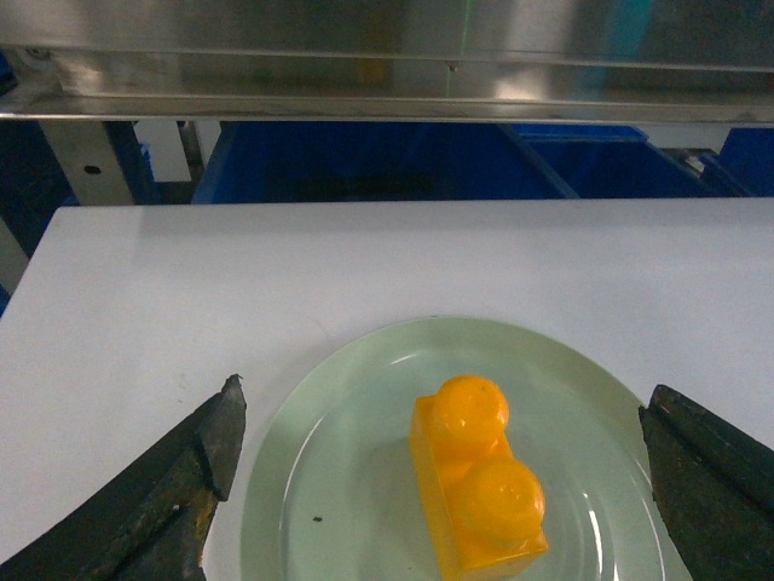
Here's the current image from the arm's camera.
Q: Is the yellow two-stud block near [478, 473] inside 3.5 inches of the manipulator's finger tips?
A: yes
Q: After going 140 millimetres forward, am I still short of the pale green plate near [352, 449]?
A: no
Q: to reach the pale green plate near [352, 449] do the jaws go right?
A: no
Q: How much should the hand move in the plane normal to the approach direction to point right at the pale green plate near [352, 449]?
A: left: 1.2 inches, down: 3.6 inches
